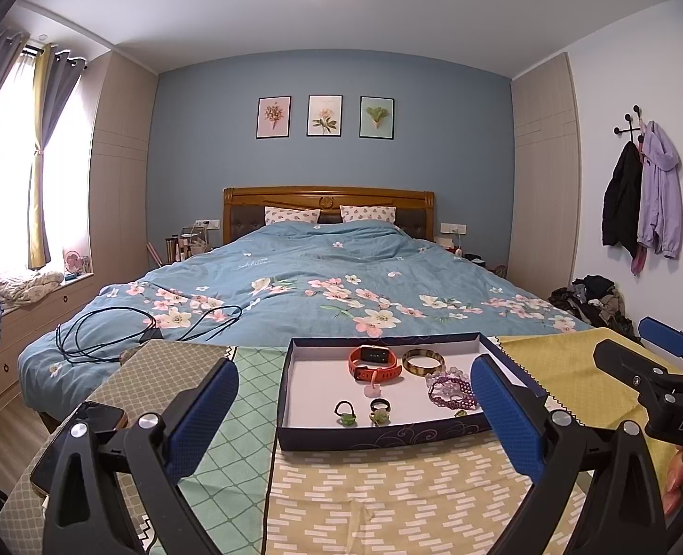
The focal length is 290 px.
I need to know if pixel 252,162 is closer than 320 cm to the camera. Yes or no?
yes
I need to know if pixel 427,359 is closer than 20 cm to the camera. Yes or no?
no
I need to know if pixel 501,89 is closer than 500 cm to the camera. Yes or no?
yes
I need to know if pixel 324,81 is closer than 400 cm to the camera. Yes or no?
yes
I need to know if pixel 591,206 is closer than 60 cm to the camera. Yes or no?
no
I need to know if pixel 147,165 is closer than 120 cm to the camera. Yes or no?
no
